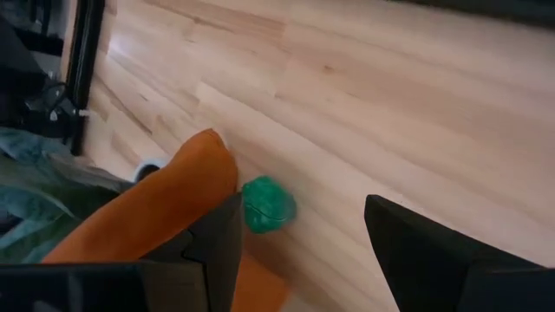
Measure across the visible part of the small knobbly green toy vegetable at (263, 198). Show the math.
True size ≈ 5.0 cm
Endpoints: (254, 180), (279, 229)
Apparent size = √((279 − 254)² + (229 − 180)²) = 55 px
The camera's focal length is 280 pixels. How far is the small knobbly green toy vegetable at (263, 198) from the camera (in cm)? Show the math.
Depth = focal length × true size ÷ apparent size = 280 × 5.0 ÷ 55 = 25.5 cm
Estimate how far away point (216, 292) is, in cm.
6.9
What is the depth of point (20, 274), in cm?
3.4
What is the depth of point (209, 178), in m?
0.282
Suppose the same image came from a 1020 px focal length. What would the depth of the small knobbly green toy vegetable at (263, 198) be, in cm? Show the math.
Depth = focal length × true size ÷ apparent size = 1020 × 5.0 ÷ 55 = 92.7 cm
